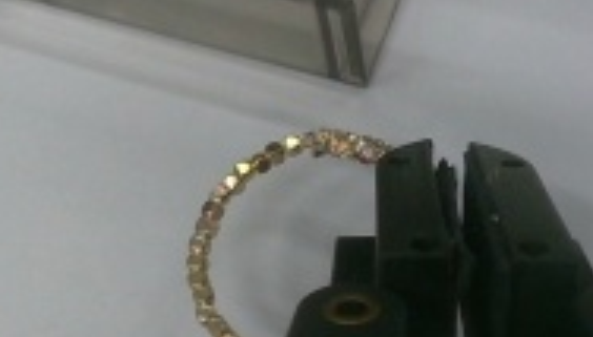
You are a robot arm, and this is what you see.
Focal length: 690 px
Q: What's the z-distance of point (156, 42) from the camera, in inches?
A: 6.4 inches
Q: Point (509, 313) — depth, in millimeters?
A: 70 millimeters
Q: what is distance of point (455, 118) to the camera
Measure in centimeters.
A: 14.3 centimeters
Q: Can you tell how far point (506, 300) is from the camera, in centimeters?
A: 7.0 centimeters
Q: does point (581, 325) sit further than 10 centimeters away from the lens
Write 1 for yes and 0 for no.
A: 0
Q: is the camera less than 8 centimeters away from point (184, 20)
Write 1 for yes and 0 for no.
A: 0
